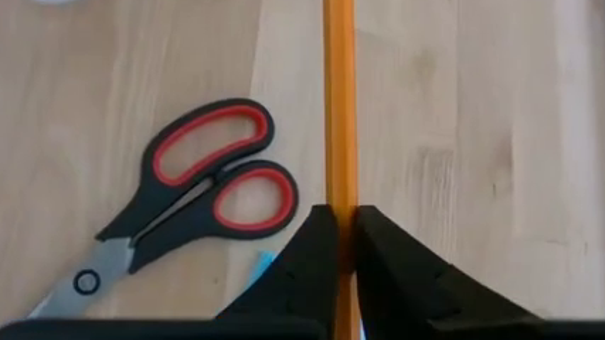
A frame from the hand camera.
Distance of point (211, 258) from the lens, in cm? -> 22.5 cm.
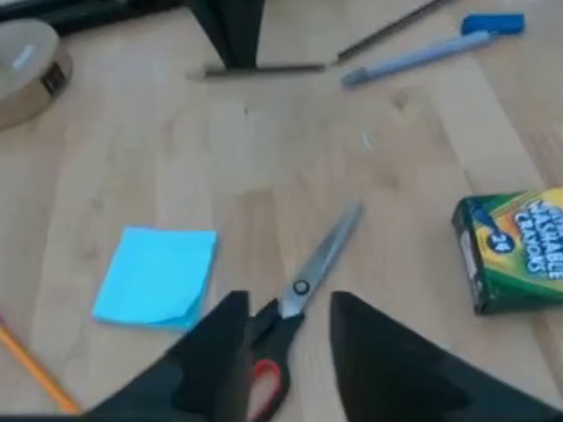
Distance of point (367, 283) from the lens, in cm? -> 32.8 cm.
